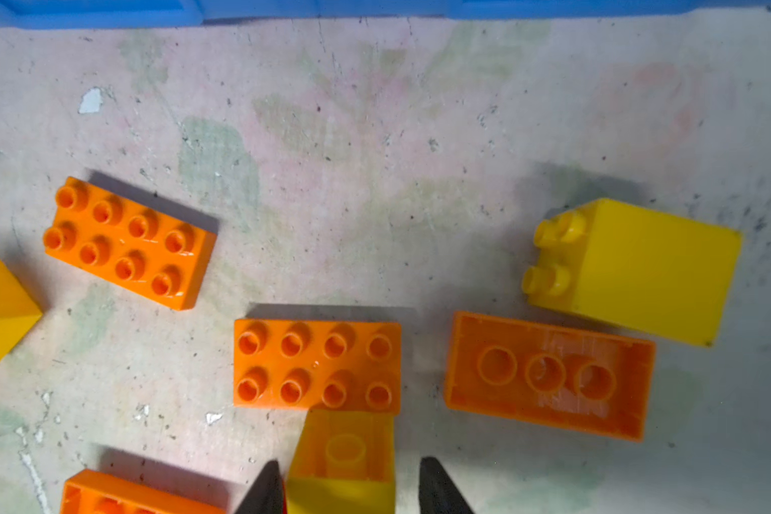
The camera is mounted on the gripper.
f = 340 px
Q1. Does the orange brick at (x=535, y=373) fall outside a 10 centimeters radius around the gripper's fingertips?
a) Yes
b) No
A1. b) No

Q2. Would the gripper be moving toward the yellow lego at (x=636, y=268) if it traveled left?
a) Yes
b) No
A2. b) No

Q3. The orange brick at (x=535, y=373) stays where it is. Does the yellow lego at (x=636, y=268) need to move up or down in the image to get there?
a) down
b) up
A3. a) down

